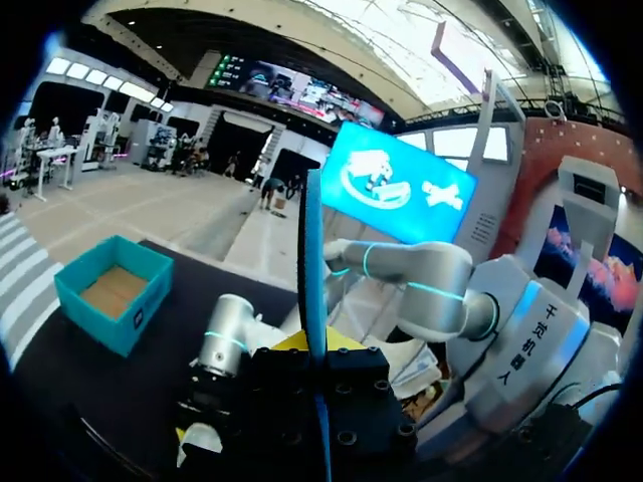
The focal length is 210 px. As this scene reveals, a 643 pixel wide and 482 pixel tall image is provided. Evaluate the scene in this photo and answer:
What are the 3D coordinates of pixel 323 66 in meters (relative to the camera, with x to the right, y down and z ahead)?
(0.098, -5.385, 4.704)

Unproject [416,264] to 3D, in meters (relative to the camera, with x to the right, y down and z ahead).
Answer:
(0.174, 0.034, 0.355)

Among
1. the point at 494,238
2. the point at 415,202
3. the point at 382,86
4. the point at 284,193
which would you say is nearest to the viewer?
the point at 415,202

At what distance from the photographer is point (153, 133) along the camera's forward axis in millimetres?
4405

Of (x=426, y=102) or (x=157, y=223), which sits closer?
(x=157, y=223)

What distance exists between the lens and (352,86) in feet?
17.030

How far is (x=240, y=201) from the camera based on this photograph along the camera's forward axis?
18.859ft

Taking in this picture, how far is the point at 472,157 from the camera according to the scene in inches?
56.96

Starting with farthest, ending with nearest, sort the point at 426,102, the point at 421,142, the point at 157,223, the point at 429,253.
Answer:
the point at 426,102
the point at 421,142
the point at 157,223
the point at 429,253

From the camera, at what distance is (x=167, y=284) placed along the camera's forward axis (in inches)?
24.01

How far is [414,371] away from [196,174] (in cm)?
779.7

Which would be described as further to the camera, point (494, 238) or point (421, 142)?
point (421, 142)

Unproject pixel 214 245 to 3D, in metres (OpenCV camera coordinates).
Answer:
(-1.548, -0.006, 2.864)

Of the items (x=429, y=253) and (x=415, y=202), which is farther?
(x=415, y=202)

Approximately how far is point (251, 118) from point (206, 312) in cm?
756.8

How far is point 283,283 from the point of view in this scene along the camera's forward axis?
2776 millimetres

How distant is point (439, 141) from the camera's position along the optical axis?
2868mm

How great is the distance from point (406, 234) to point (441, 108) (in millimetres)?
4895

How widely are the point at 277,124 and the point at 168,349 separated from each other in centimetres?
778.9

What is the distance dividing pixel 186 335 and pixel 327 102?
731.2cm

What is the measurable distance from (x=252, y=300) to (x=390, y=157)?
3.988 feet

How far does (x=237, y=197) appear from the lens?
5.926 m

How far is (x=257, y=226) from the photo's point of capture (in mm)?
4498
